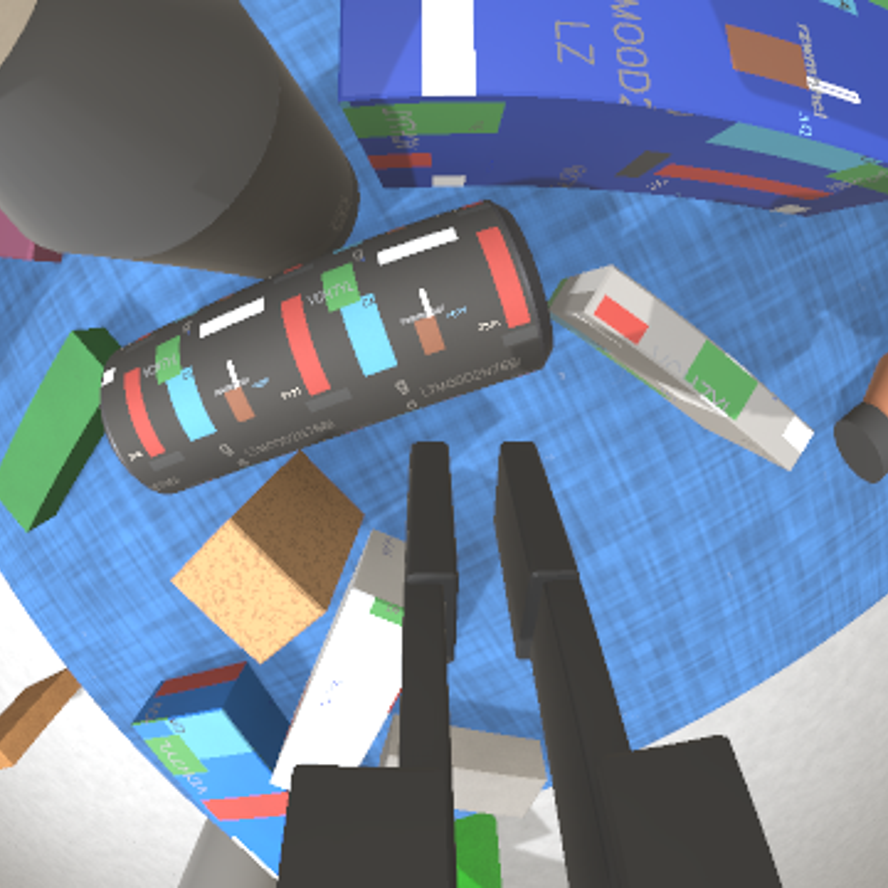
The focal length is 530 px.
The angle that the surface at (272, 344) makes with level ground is 12 degrees.
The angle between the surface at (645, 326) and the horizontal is 0 degrees.
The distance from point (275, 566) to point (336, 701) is 7 centimeters.
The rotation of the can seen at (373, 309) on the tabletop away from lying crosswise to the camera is 18 degrees.
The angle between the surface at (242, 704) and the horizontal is 90 degrees.
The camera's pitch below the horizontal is 76 degrees.
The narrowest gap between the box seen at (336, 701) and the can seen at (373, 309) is 4 centimeters.
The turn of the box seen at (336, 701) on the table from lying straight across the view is 66 degrees.
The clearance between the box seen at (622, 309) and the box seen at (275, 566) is 10 centimeters.
